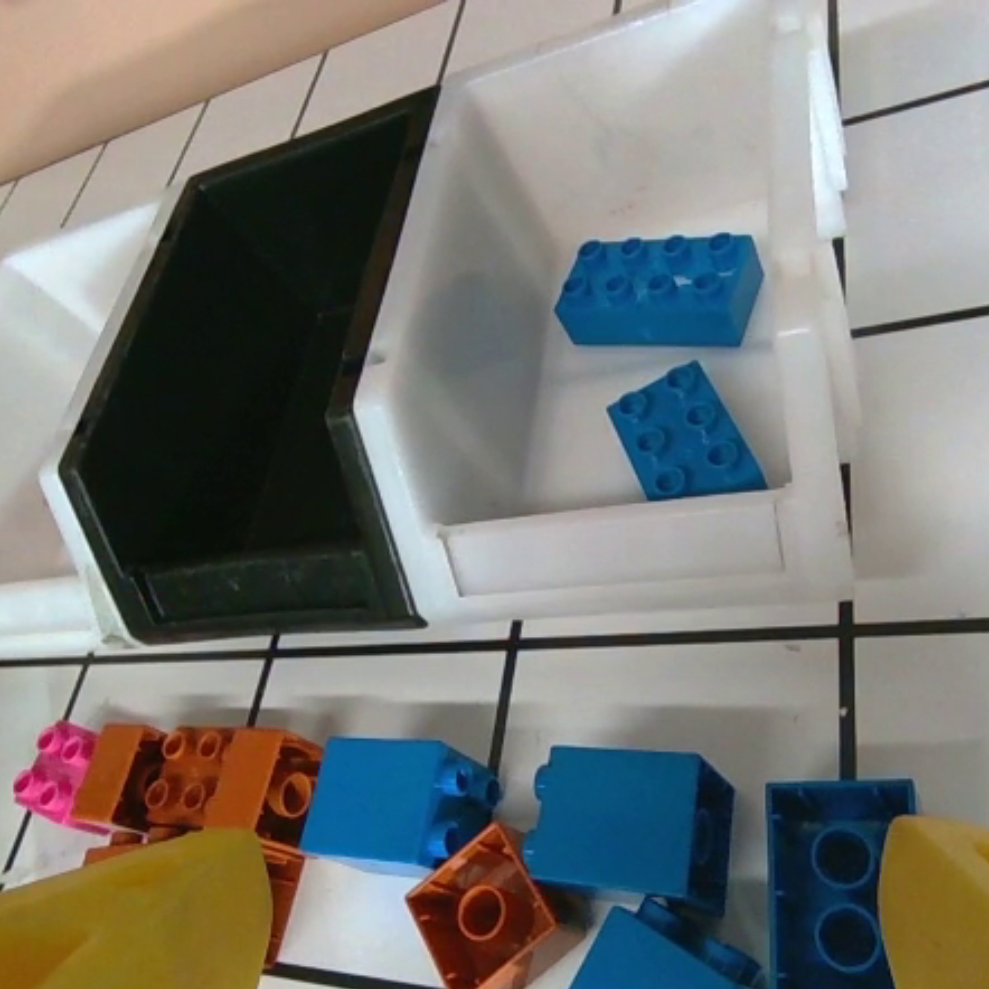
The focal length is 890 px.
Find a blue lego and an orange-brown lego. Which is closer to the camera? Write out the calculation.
Blue lego: pixel (663, 292), depth ≈ 28.2 cm
Orange-brown lego: pixel (493, 929), depth ≈ 21.8 cm
Compare the depths: 21.8 < 28.2
Closer to the camera: orange-brown lego
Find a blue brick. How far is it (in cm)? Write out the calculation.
Location: (632, 817)
Edges: (542, 806), (727, 838)
Apparent size = √((727 − 542)² + (838 − 806)²) = 188 px
Physical size ≈ 4.5 cm
Distance from the camera = focal length × physical size / apparent size = 890 × 4.5 / 188 = 21.3 cm
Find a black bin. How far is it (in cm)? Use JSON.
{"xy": [215, 471], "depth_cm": 33.7}
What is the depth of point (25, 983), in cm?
7.1
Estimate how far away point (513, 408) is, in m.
0.299
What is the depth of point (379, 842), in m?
0.227
